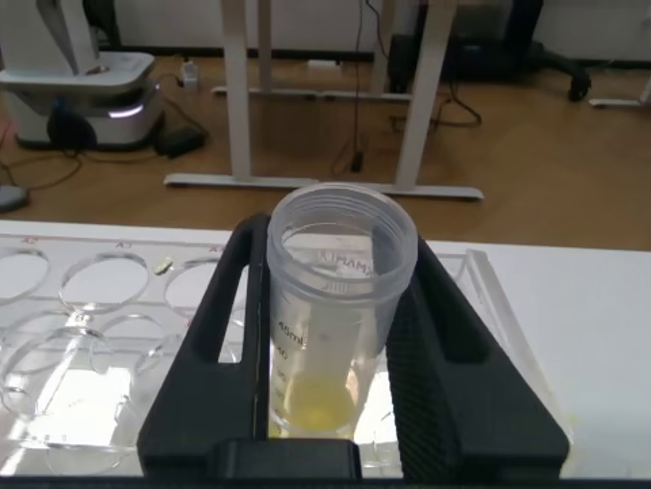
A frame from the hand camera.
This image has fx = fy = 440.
1. Determine the distance from pixel <554, 178> to pixel <575, 106>.
[A] 0.61 m [B] 0.91 m
B
2. Determine the distance from pixel <239, 27> to pixel <535, 35>.
[A] 1.46 m [B] 3.81 m [C] 2.36 m [D] 6.15 m
C
3. Determine the distance from pixel <94, 44> to pixel <499, 182>.
[A] 1.81 m [B] 3.62 m [C] 7.24 m [D] 14.47 m
A
